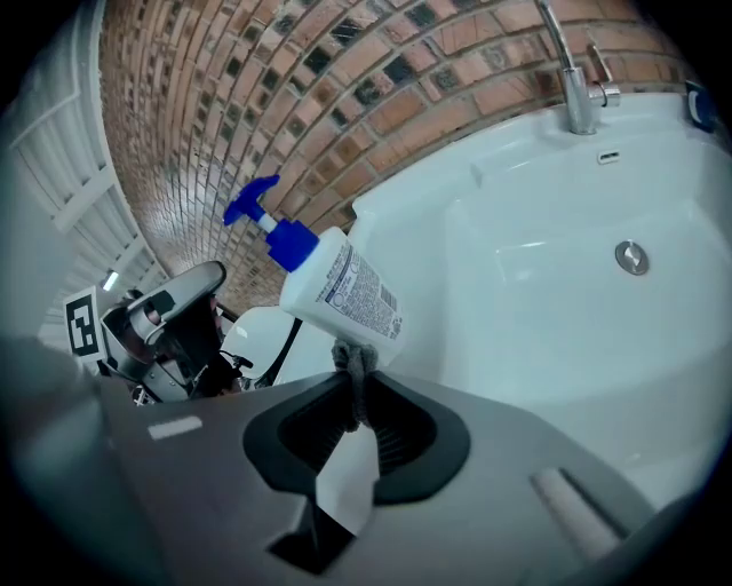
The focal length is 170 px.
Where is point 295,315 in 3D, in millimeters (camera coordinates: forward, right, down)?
(102, -41, 17)

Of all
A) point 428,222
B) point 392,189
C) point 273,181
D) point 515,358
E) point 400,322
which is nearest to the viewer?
point 273,181

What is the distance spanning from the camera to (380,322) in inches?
5.17

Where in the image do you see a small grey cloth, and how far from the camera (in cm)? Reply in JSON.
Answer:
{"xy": [356, 362], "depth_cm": 10.4}

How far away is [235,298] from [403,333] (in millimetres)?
2189

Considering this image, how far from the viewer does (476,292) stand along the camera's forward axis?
22.7 cm

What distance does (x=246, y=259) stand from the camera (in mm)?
870

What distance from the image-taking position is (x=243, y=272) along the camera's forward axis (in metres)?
1.045

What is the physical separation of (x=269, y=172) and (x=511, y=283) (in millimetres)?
628

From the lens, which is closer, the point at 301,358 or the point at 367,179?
the point at 301,358

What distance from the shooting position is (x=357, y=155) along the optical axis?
1.083 feet

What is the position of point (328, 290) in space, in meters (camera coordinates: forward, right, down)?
(0.101, -0.020, 0.002)

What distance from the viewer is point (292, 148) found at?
1.119 ft

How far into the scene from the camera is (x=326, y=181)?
40.3 centimetres

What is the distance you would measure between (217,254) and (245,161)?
839 millimetres

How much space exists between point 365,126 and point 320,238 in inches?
13.23

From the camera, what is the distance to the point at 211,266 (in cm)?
14.1

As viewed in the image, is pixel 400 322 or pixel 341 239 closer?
pixel 341 239
